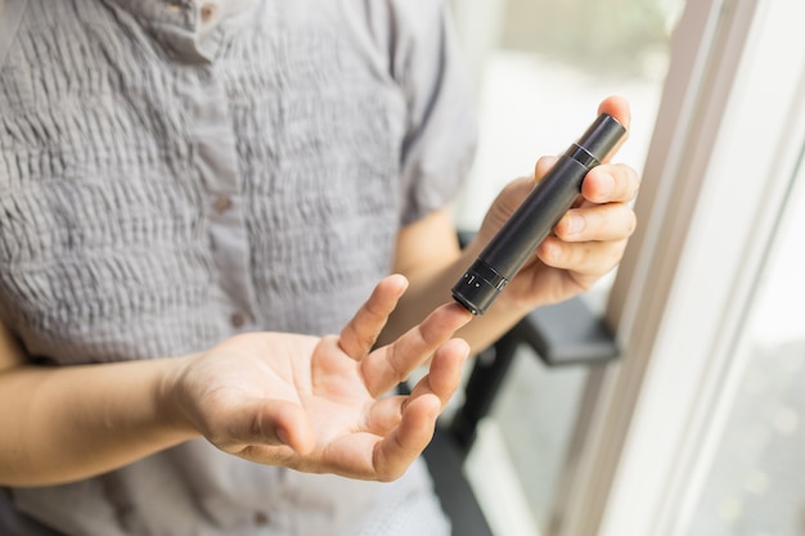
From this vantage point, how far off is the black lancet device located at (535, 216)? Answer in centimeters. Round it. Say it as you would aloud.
Forty-nine centimetres
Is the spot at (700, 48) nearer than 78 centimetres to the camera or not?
Yes
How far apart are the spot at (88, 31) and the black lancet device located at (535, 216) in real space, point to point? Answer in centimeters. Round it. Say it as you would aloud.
Twenty-five centimetres
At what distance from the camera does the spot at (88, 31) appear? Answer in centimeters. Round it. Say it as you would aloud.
Fifty-six centimetres
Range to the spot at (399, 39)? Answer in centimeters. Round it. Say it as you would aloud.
Sixty-three centimetres
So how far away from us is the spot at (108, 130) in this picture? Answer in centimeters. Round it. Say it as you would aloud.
Fifty-seven centimetres
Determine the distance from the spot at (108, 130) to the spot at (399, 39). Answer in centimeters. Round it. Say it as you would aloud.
Seventeen centimetres
